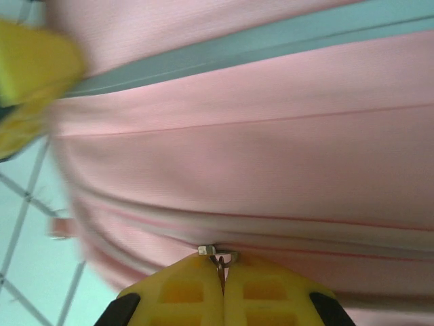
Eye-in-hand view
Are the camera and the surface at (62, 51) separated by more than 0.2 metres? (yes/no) no
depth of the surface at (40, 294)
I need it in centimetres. approx. 27.2 centimetres
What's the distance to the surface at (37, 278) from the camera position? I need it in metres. approx. 0.275 metres
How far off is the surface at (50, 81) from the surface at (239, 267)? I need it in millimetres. approx. 105 millimetres
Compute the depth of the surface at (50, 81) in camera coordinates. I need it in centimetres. approx. 11.0 centimetres
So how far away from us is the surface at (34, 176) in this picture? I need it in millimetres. approx. 284 millimetres
